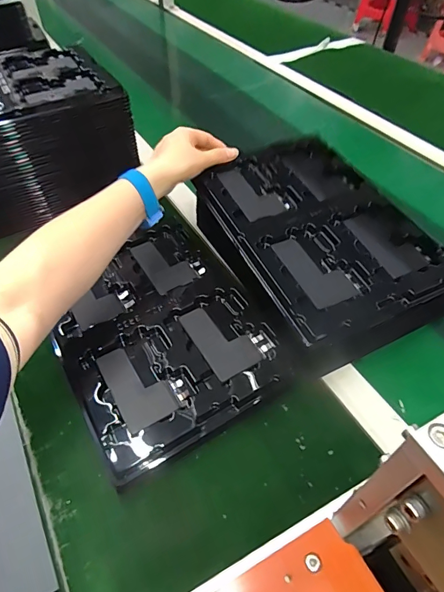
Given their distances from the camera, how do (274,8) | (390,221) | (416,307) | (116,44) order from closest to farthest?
(416,307)
(390,221)
(274,8)
(116,44)

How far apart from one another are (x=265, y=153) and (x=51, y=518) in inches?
19.64

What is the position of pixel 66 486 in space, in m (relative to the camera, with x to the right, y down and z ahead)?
(-0.145, 0.176, 0.371)

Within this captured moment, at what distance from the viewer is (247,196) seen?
497mm

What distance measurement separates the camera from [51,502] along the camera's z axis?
0.363 meters

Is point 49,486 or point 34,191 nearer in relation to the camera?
point 49,486

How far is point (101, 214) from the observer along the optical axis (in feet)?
1.334

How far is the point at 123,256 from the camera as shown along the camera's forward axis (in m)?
0.536

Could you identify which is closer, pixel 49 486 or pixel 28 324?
pixel 28 324

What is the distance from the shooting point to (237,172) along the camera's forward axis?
20.57 inches

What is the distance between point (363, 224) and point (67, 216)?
0.336 meters

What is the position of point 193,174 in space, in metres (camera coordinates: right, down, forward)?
(-0.035, -0.148, 0.480)

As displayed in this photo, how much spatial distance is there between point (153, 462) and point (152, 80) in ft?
4.561

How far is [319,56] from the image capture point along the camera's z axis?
1031mm

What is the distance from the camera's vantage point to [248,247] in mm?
445

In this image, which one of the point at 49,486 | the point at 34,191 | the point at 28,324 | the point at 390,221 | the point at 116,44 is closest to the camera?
the point at 28,324

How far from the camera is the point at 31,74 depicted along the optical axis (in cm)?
58.8

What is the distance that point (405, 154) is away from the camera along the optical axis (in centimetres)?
73.8

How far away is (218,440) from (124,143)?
44.7 centimetres

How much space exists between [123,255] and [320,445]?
13.27 inches

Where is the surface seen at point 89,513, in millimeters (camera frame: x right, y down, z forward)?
(-118, 194, 358)

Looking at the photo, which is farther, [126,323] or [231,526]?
[126,323]

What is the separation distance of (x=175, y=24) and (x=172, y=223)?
1.069 meters
